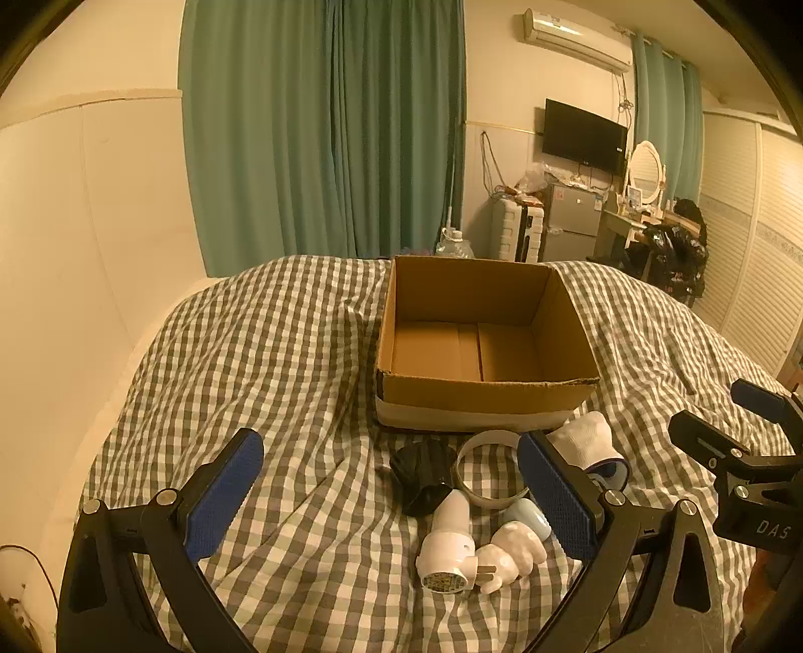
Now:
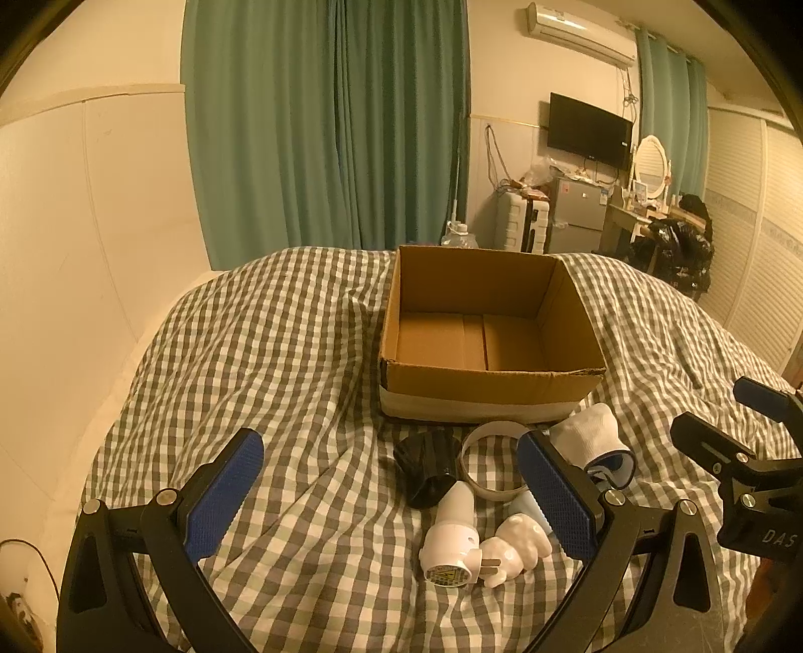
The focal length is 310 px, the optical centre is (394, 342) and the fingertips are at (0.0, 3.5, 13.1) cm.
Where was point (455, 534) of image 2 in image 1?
[451, 541]
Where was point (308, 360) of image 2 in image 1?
[305, 370]
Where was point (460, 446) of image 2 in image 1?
[455, 455]
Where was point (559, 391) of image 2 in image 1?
[553, 400]
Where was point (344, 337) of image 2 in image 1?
[339, 346]
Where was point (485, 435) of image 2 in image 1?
[480, 444]
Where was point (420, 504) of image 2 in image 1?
[416, 512]
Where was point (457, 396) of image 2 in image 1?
[452, 406]
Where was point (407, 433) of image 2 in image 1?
[403, 442]
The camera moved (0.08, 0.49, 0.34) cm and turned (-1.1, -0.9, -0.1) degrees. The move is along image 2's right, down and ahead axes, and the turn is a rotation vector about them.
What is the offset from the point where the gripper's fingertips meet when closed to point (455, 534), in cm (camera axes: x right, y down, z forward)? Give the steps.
In image 1: (451, 541)
Lens distortion: too large to triangulate
Estimated depth ≈ 19.6 cm
Right of the camera ≈ 4.5 cm
Down from the camera ≈ 14.3 cm
Offset = (right, down, depth) - fingertips = (4.5, 14.3, 19.6) - (0.0, 3.5, 13.1) = (4.5, 10.8, 6.5) cm
Would the fingertips close on that exact spot? no
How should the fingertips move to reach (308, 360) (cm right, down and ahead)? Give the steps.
In image 1: (305, 370)
Lens distortion: small
Corrected for the turn = (305, 370) rotated by (1.1, 0.9, 0.1) degrees = (310, 364)
Parallax in y = 364 - 360 = 4 px, too small to triangulate
Estimated depth ≈ 34.1 cm
Right of the camera ≈ -9.7 cm
Down from the camera ≈ 2.1 cm
Offset = (right, down, depth) - fingertips = (-9.7, 2.1, 34.1) - (0.0, 3.5, 13.1) = (-9.7, -1.4, 21.0) cm
Would the fingertips close on that exact spot? no
